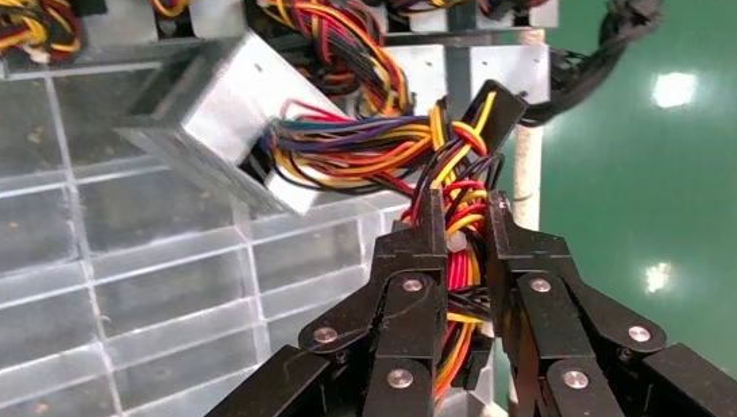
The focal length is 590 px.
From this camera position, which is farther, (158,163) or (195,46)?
(158,163)

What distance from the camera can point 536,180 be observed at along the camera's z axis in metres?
0.633

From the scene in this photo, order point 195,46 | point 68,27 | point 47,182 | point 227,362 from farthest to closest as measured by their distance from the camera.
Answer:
1. point 227,362
2. point 47,182
3. point 195,46
4. point 68,27

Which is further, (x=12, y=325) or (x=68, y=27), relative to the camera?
(x=12, y=325)

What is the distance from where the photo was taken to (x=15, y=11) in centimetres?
23.2

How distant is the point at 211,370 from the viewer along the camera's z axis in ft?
1.898

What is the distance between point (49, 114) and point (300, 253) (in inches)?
9.53

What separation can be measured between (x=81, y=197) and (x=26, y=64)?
0.111 metres

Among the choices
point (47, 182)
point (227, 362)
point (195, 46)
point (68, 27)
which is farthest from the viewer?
point (227, 362)

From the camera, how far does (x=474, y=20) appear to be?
0.446m

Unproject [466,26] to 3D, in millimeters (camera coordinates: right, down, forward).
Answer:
(76, -140, 447)

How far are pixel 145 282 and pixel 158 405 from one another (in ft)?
0.405

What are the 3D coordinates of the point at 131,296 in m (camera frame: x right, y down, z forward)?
(-0.199, 0.075, 0.521)

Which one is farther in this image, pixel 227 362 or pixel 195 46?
pixel 227 362

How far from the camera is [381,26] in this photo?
1.325ft

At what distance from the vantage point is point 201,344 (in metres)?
0.565

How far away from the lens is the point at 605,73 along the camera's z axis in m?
0.465

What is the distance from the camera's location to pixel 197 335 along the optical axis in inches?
21.92

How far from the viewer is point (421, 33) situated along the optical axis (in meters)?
0.427

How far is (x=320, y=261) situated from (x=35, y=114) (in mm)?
273

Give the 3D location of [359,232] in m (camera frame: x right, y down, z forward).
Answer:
(-0.007, 0.025, 0.611)

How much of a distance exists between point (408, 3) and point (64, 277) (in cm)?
34.2

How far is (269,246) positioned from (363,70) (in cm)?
26.4
